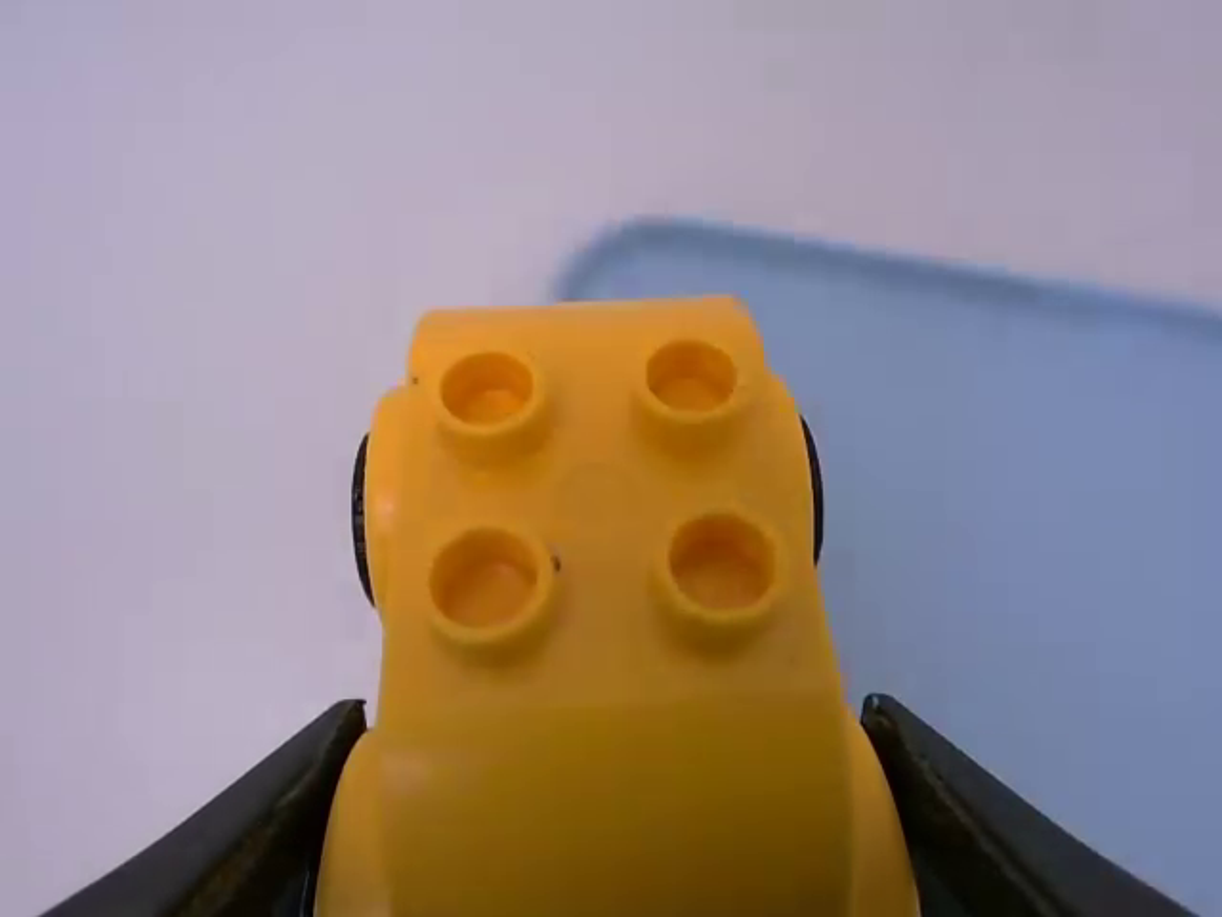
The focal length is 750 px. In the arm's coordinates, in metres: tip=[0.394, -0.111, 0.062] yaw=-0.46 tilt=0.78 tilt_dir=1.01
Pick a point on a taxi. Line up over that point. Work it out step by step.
Taxi: pixel (602, 612)
Where the gripper would land: (618, 742)
Error right in the picture ≈ -0.004 m
Error up in the picture ≈ 0.013 m
Picture right, in the arm's axes = (cos(yaw), sin(yaw)) = (cos(-0.46), sin(-0.46)) = (0.896, -0.444)
Picture up, in the arm's axes = (-sin(yaw), cos(yaw)) = (0.444, 0.896)
Move = error right · picture right + error up · picture up = -0.004 · (0.896, -0.444) + 0.013 · (0.444, 0.896) = (0.002, 0.013) m
New position = tip + move = (0.394, -0.111) + (0.002, 0.013) = (0.396, -0.098) m
Length of the move = √(0.002² + 0.013²) = 0.013 m
Lined up to begin with (within 0.02 m)? 0.013 < 0.02, so yes
